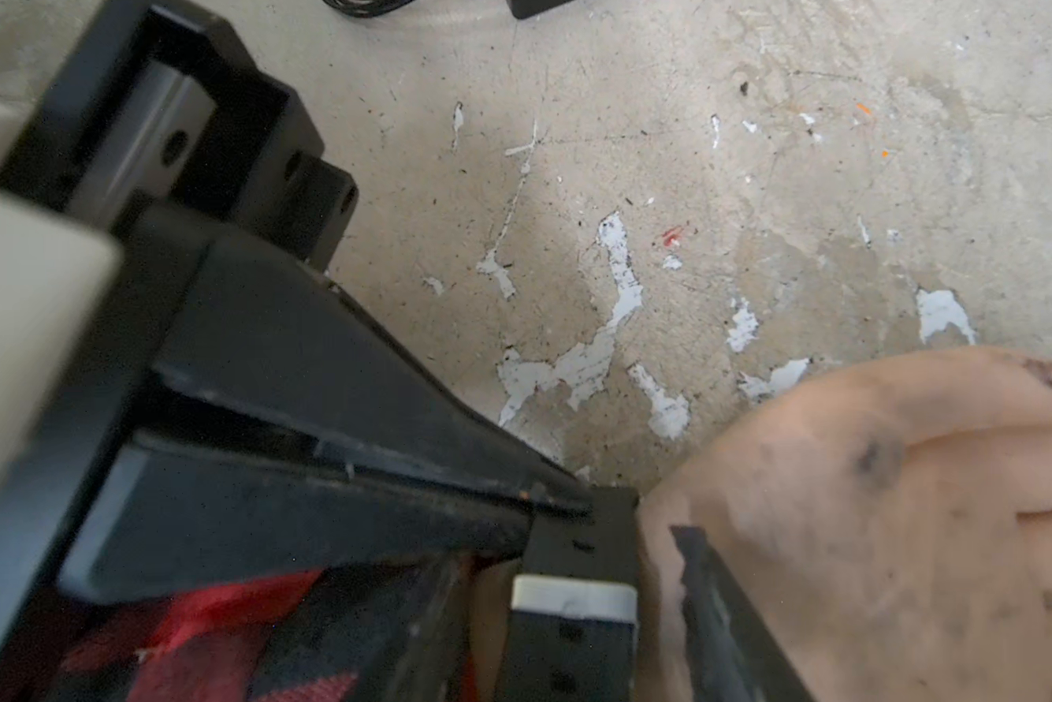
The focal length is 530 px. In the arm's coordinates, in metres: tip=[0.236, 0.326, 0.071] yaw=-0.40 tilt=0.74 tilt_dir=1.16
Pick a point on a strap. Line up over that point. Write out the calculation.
Strap: pixel (575, 649)
Spot straight below the gripper: (573, 579)
Gap right in the picture ~ 0.000 m
Gap up in the picture ~ -0.009 m
Picture right, in the arm's axes = (cos(yaw), sin(yaw)) = (cos(-0.40), sin(-0.40)) = (0.921, -0.389)
Picture up, in the arm's axes = (-sin(yaw), cos(yaw)) = (0.389, 0.921)
Move = gap right * picture right + gap up * picture up = 0.000 * (0.921, -0.389) + (-0.009) * (0.389, 0.921) = (-0.004, -0.008) m
Target = tip + move = (0.236, 0.326) + (-0.004, -0.008) = (0.232, 0.318) m
Distance to move = sqrt((-0.004)**2 + (-0.008)**2) = 0.009 m
Lined up already (within 0.02 m)? 0.009 < 0.02, so yes
